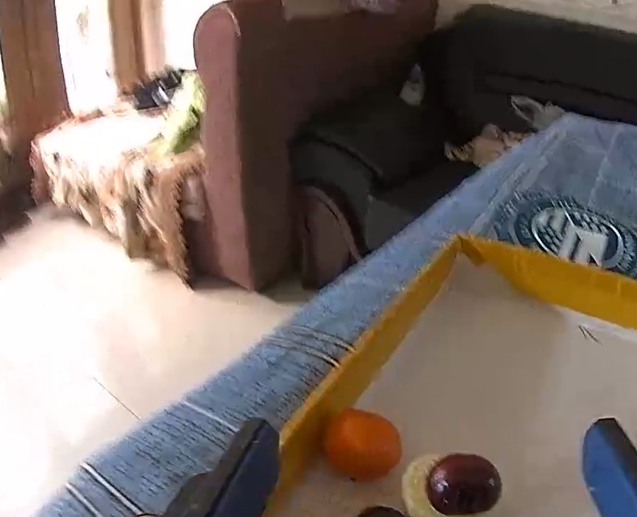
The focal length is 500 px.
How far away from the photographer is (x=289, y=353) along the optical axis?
11.80 inches

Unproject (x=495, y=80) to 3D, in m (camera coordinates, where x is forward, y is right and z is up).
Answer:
(1.502, 0.559, 0.600)

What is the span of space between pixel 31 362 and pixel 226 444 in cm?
156.6

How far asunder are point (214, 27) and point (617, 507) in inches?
51.86

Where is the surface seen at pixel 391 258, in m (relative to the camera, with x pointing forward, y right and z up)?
(0.391, 0.058, 0.000)

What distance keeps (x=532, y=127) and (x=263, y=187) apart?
82.2 centimetres

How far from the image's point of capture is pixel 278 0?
119.9 cm

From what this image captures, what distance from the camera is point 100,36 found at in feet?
8.976

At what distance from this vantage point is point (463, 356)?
293mm

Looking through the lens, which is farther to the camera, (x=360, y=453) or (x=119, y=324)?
(x=119, y=324)

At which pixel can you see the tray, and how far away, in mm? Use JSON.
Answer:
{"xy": [630, 304], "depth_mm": 287}

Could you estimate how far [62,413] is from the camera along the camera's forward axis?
4.187ft

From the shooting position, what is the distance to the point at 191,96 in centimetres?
187.6

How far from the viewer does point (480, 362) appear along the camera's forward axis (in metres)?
0.288

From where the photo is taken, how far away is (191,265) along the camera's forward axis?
5.645 ft

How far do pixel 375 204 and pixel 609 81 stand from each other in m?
0.836

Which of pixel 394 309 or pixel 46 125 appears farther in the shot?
pixel 46 125

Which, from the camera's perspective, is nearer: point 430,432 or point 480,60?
point 430,432
